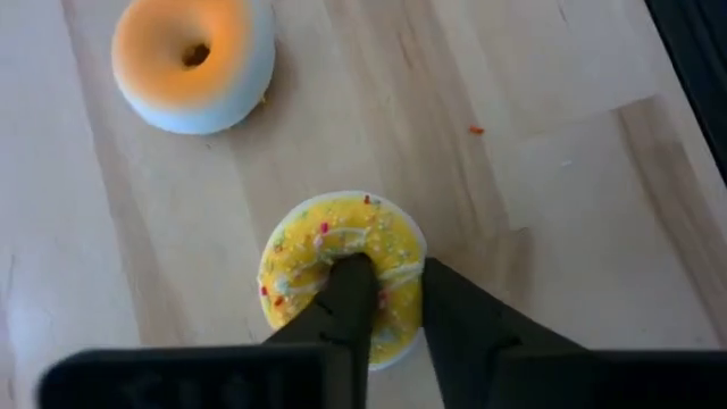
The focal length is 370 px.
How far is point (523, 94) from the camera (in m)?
0.116
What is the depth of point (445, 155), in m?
0.116
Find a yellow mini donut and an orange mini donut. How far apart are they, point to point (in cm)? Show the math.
Yellow mini donut: pixel (344, 223), depth ≈ 9.7 cm
Orange mini donut: pixel (193, 49), depth ≈ 11.2 cm
Offset in the image plane ≈ 7.1 cm
Depth offset = 11.2 − 9.7 = 1.5 cm
Total distance = √(offset in the image plane² + depth offset²) = √(7.1² + 1.5²) = 7.3 cm
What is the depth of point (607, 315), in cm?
10.9
